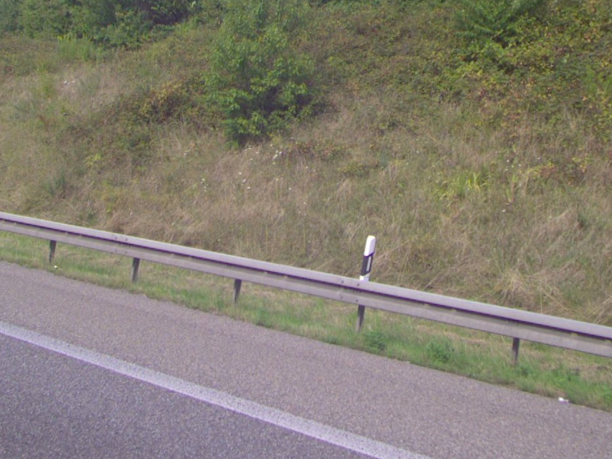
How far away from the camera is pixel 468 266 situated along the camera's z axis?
12278 mm

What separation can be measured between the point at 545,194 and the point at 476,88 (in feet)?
16.7

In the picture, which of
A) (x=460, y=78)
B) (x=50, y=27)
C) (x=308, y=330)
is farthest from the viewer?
(x=50, y=27)

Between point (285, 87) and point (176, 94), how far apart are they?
3.88 metres

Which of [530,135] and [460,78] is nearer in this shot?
[530,135]

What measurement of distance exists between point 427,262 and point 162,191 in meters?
7.49

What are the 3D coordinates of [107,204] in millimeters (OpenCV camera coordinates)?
(-4726, -567, 16262)

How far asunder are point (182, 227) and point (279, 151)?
3145mm

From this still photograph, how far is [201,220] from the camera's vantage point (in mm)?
15447

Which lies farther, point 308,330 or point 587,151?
point 587,151

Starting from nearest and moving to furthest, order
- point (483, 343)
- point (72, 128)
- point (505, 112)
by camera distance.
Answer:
point (483, 343)
point (505, 112)
point (72, 128)

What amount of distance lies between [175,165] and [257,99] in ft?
9.63

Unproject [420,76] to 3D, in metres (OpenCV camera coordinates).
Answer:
(3.19, -4.11, 19.32)

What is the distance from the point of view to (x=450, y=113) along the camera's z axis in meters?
18.6

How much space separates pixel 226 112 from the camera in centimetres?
2085

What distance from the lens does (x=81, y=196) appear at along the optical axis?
17.1m

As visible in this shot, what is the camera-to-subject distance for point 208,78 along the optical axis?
18676mm

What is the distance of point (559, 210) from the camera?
44.6 ft

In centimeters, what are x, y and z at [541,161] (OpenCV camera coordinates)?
(514, -143, 1528)

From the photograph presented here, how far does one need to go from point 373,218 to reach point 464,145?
136 inches

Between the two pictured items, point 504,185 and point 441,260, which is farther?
point 504,185

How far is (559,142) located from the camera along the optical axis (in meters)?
15.4

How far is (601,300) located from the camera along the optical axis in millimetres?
11107
